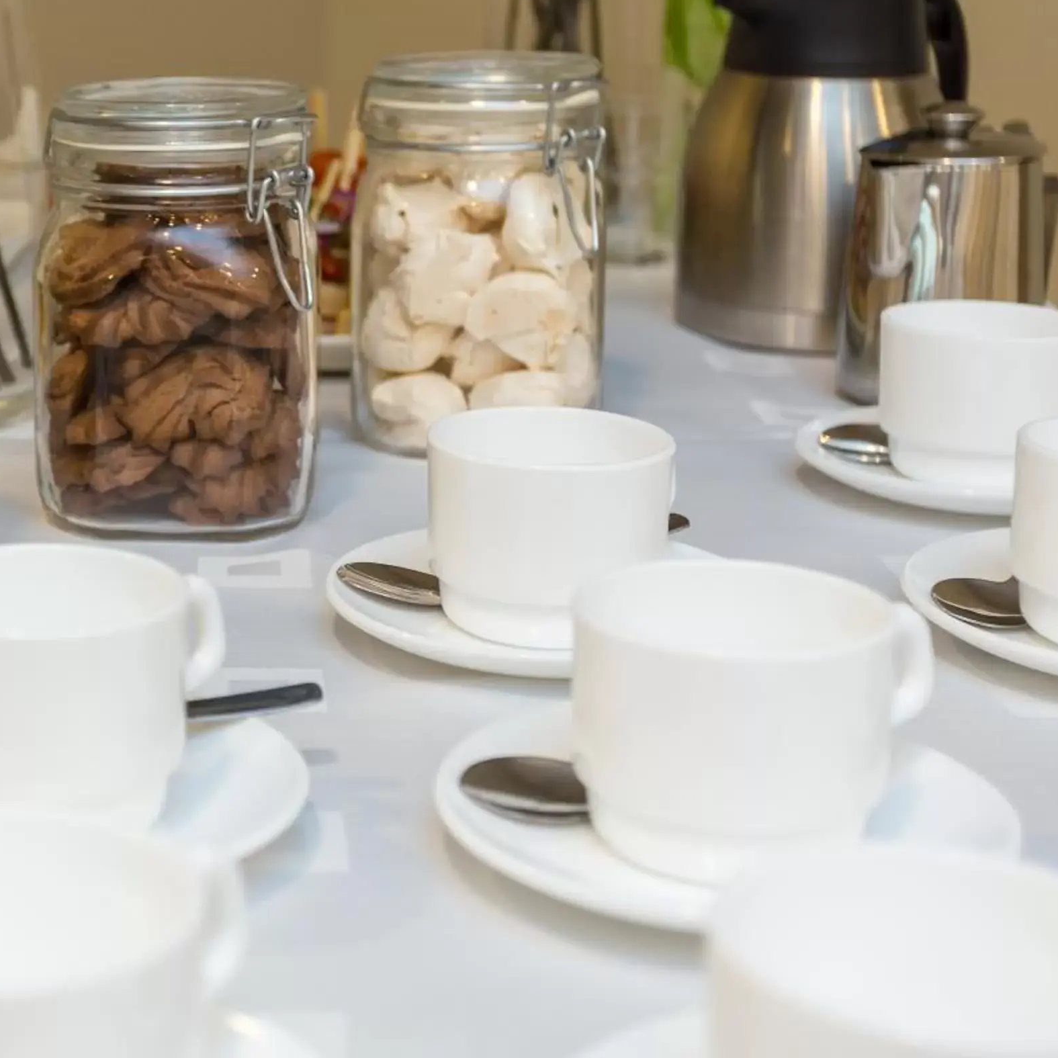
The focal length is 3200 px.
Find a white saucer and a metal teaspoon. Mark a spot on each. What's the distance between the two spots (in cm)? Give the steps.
White saucer: at (668, 901), depth ≈ 79.2 cm
Metal teaspoon: at (199, 710), depth ≈ 88.6 cm
Gap across the image ≈ 11.9 cm
Depth gap = 88.6 − 79.2 = 9.4 cm
Distance = √(gap across the image² + depth gap²) = √(11.9² + 9.4²) = 15.2 cm
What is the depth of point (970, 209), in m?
1.273
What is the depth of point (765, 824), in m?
0.793
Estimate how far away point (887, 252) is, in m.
1.280
